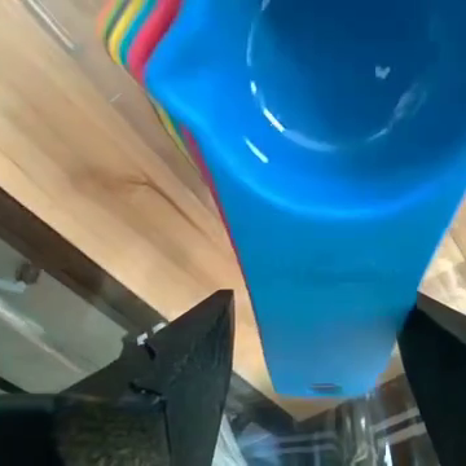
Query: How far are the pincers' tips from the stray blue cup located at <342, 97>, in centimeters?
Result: Looks like 6.0 centimeters.
